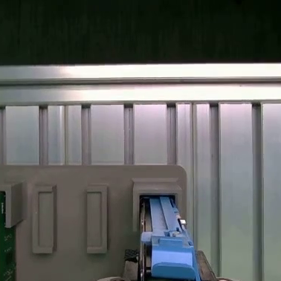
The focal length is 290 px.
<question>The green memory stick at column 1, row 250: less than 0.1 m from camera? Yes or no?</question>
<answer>no</answer>
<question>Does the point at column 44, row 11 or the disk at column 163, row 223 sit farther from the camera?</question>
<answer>the point at column 44, row 11</answer>
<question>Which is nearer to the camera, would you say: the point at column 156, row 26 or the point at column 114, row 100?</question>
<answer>the point at column 114, row 100</answer>
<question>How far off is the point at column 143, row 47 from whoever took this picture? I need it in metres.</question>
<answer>1.084 m</answer>
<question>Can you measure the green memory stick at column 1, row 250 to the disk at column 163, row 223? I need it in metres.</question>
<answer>0.158 m</answer>
